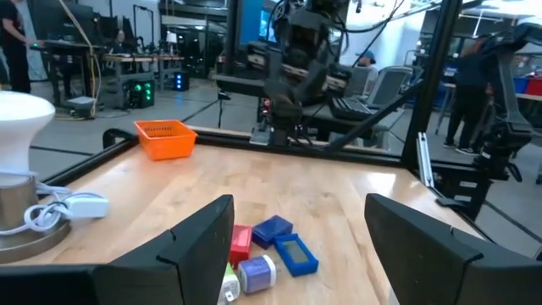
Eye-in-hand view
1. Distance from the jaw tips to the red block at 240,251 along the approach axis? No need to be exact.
17cm
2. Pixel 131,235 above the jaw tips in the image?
no
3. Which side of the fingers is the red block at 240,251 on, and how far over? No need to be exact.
left: 5cm
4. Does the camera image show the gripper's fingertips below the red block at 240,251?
no
